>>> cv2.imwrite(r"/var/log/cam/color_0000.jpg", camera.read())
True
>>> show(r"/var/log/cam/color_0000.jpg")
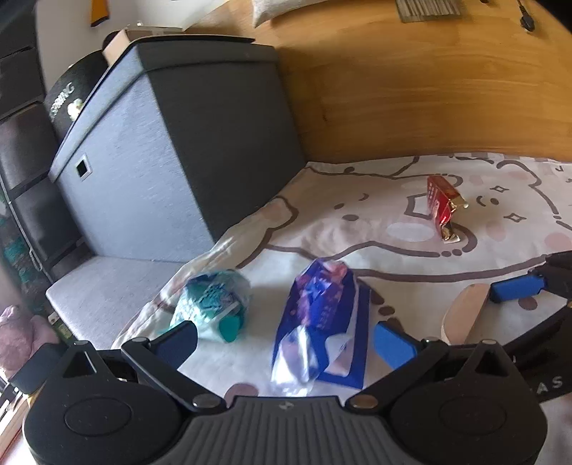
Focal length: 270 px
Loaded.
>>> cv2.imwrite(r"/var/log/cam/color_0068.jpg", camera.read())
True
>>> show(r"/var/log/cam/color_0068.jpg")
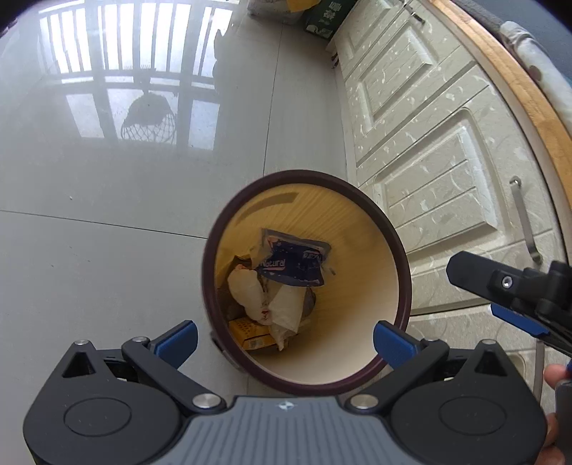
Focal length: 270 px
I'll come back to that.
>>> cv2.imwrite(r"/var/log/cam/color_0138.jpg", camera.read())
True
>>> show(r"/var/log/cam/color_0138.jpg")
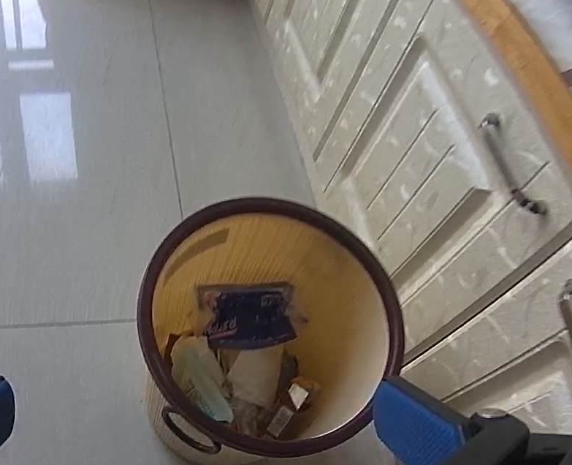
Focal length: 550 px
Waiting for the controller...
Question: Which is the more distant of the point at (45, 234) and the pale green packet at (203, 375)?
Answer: the point at (45, 234)

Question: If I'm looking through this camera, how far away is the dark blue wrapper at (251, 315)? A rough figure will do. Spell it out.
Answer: sixty-two centimetres

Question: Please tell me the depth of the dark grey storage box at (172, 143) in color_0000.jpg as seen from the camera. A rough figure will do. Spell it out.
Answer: thirty-one centimetres

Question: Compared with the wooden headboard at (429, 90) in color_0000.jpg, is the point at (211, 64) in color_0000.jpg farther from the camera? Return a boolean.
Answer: false

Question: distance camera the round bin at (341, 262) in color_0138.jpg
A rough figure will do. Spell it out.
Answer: fifty-six centimetres

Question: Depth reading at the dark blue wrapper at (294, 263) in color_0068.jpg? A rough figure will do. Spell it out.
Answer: forty-one centimetres

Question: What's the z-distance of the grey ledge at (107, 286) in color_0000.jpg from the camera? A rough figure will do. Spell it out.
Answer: forty-eight centimetres

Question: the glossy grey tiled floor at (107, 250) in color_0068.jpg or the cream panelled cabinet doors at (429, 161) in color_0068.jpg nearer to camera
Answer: the cream panelled cabinet doors

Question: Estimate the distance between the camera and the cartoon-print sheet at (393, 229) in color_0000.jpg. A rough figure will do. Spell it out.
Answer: thirty-two centimetres

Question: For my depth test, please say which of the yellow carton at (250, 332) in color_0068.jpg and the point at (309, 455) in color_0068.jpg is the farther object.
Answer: the yellow carton at (250, 332) in color_0068.jpg

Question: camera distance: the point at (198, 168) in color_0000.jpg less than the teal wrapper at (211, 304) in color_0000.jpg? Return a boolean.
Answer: false

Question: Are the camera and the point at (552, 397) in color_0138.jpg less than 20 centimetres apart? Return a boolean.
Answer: false

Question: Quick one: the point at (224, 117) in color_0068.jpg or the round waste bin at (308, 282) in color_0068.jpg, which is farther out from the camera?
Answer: the point at (224, 117) in color_0068.jpg

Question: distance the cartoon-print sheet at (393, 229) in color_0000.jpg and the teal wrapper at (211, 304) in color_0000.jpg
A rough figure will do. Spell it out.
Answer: twenty-four centimetres

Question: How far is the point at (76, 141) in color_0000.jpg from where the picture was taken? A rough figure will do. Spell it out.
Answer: forty centimetres

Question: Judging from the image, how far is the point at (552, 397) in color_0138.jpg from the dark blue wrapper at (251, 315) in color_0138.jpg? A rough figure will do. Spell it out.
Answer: thirty-four centimetres

